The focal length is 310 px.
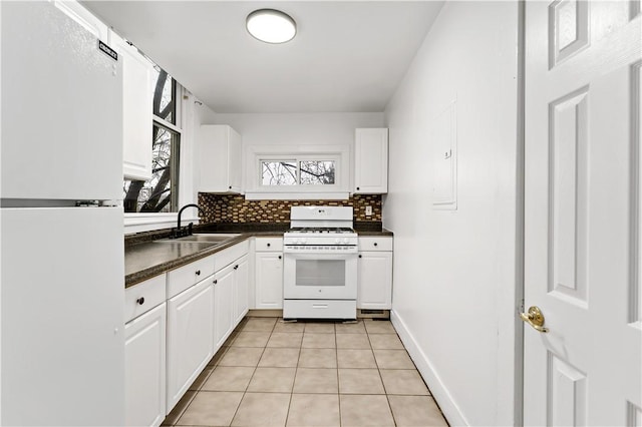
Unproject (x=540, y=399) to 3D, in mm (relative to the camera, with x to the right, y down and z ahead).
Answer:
(678, 576, 950)

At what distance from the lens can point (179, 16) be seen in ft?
6.53

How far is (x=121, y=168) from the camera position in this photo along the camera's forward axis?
1.00 metres

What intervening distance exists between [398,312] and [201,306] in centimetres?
189

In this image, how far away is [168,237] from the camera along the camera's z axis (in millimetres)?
2844

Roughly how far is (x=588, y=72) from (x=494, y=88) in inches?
20.9

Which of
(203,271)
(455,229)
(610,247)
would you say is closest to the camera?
(610,247)

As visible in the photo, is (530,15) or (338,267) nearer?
(530,15)

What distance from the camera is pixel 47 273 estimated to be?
0.69m

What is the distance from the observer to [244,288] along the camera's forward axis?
324 cm

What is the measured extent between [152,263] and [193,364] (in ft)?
2.66

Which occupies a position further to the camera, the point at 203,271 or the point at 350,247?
the point at 350,247

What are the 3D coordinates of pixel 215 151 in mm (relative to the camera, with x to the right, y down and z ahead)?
(-1246, -726, 3617)

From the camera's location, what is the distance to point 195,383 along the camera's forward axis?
2129 mm

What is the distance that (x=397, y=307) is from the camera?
3115 mm

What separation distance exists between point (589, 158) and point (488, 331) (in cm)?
83

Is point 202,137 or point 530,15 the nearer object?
point 530,15

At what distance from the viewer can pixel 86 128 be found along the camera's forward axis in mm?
821

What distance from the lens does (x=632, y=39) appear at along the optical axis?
0.66 m

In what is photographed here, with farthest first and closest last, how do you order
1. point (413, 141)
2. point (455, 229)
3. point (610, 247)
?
point (413, 141) > point (455, 229) > point (610, 247)

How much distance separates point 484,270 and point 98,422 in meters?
1.47

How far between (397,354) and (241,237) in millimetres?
1794

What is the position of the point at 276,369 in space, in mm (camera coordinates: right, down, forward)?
(-339, 1184, 2332)
